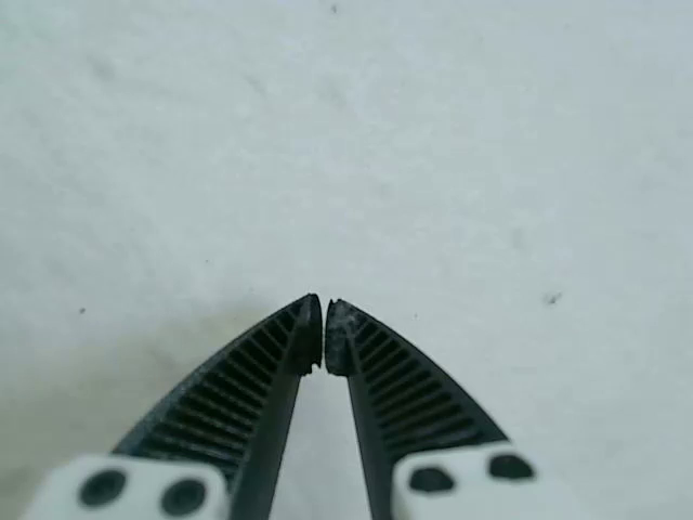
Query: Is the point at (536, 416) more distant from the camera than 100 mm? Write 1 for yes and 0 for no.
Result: 1
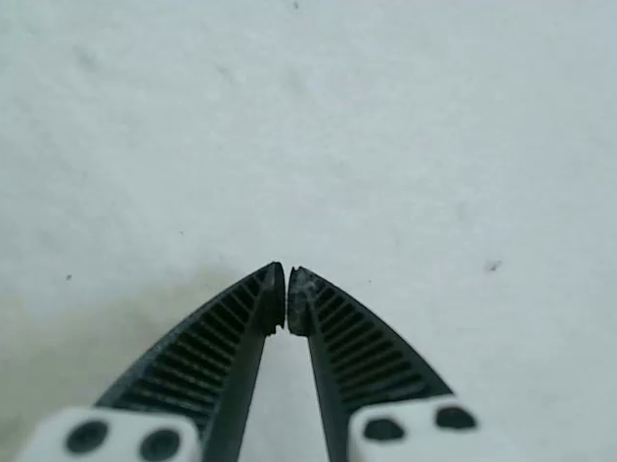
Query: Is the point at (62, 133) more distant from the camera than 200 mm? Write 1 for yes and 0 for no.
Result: 0
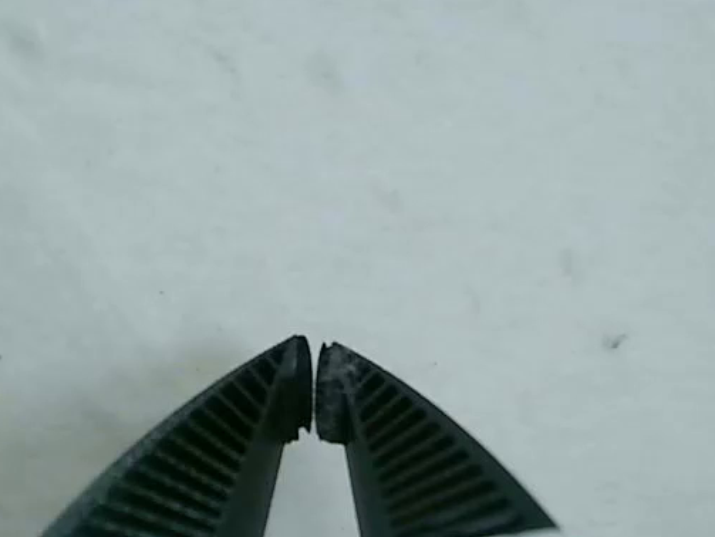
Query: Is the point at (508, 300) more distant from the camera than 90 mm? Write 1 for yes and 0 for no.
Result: 1
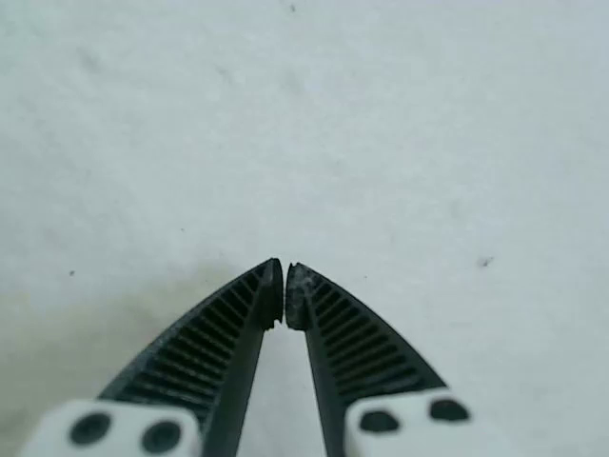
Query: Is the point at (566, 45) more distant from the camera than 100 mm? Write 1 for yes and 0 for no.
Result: 1
